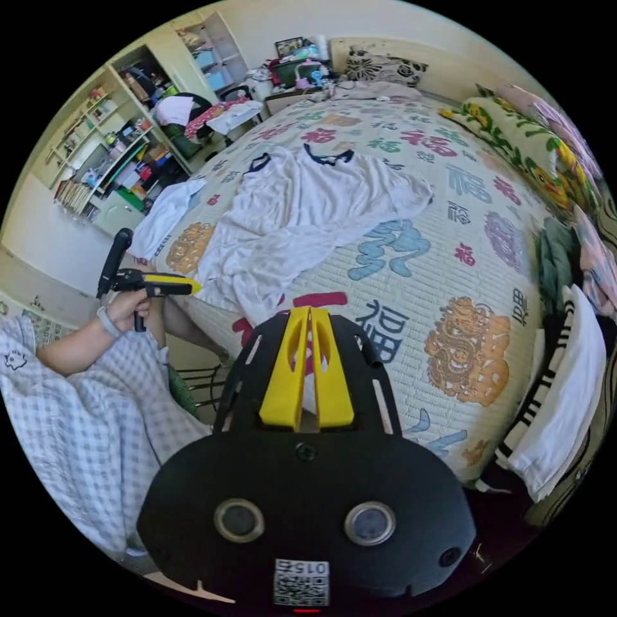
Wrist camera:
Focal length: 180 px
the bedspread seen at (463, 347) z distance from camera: 0.211m
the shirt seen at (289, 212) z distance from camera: 0.352m
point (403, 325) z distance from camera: 0.245m
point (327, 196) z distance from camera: 0.345m
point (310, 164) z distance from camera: 0.396m
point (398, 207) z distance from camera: 0.299m
